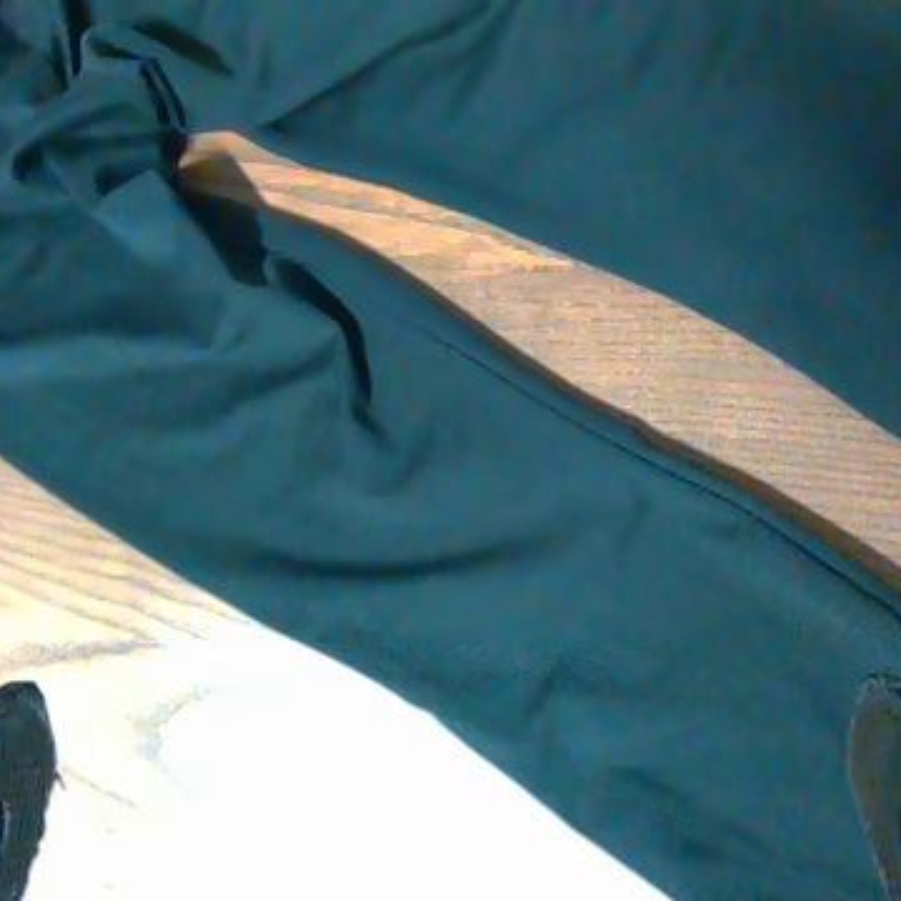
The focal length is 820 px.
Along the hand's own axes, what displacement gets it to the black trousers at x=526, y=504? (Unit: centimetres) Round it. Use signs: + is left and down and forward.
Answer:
[-3, 8, 21]
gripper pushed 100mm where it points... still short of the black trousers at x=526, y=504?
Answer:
Yes
